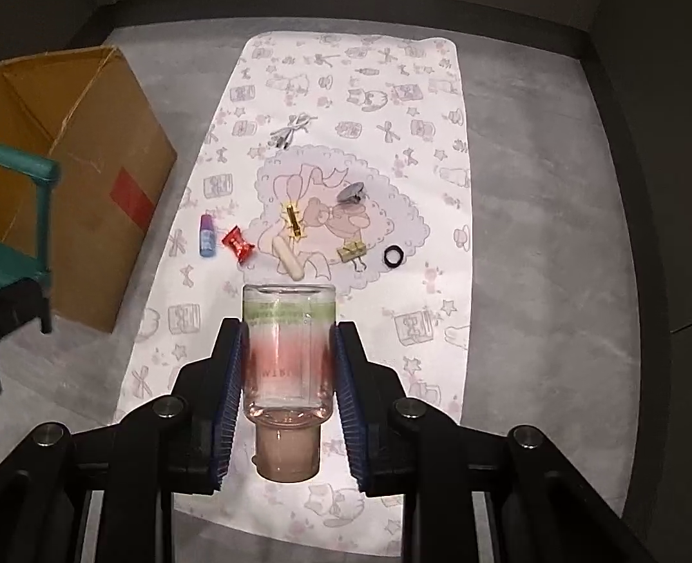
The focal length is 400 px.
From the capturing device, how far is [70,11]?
492 millimetres

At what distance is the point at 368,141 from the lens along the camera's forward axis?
0.541 metres

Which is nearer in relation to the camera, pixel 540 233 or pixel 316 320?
pixel 316 320

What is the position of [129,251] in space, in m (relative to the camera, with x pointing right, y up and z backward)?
(-0.275, 0.034, -0.453)

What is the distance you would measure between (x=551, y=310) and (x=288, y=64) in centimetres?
56.2

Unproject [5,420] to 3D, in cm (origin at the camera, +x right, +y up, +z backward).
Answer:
(-46.4, -22.3, -38.2)

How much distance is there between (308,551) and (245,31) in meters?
0.845

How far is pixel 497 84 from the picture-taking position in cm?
58.7

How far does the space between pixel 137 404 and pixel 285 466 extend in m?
0.381

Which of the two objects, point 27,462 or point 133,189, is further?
point 133,189

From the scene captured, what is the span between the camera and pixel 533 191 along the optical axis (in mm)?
514

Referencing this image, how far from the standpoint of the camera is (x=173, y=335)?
1.450 ft

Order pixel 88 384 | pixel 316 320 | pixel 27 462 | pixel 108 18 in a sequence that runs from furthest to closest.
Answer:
pixel 108 18
pixel 88 384
pixel 316 320
pixel 27 462

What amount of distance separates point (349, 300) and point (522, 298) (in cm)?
21.7

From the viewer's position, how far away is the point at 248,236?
1.604 feet

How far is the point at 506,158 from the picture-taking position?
53.4 cm

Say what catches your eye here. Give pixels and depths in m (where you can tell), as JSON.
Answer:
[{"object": "beige stick", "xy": [287, 256], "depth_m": 0.470}, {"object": "patterned mat", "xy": [347, 133], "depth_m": 0.546}, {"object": "gold clip", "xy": [296, 220], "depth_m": 0.491}, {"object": "grey clip", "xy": [352, 192], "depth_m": 0.504}, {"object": "small clear bottle", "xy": [287, 358]}, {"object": "blue tube", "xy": [207, 236], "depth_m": 0.476}]

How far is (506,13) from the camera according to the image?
1.853ft
